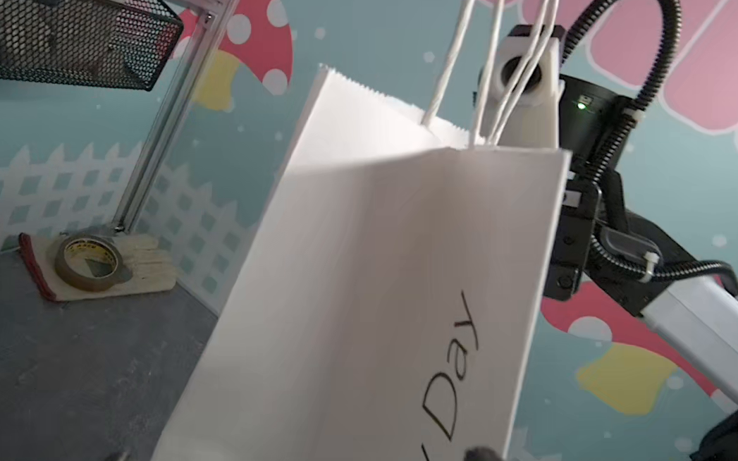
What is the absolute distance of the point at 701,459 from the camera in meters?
0.473

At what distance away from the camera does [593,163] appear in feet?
1.212

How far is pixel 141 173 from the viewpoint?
83.6cm

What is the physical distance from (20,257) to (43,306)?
99mm

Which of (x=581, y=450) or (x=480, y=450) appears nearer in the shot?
(x=480, y=450)

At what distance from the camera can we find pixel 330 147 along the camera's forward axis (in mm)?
146

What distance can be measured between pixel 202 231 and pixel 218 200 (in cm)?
6.9

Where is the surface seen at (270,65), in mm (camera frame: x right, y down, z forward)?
(-172, -265, 784)

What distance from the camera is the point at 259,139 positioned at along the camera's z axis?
81.2cm

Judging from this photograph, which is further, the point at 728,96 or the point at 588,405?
the point at 588,405

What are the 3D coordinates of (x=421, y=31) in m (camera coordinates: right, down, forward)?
(0.074, -0.283, 0.728)

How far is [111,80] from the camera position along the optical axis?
42.1 centimetres

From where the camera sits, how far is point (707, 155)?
27.01 inches

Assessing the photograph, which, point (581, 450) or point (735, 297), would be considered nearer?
point (735, 297)

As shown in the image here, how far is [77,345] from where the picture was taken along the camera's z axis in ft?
1.864

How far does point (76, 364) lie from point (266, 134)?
1.477 ft

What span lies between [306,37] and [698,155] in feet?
1.865

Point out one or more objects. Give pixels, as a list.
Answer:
- bag (378, 280)
